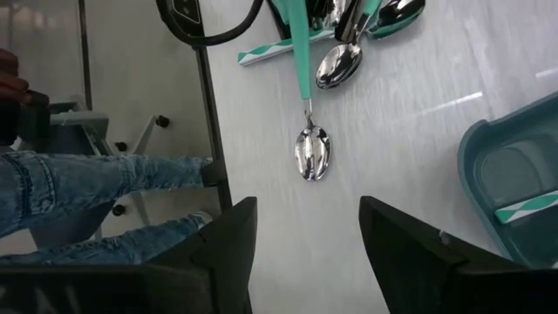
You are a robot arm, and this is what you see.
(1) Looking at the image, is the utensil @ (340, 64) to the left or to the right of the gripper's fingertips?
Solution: right
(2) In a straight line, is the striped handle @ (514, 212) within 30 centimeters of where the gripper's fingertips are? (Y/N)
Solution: Y
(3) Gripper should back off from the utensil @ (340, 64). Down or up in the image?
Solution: down
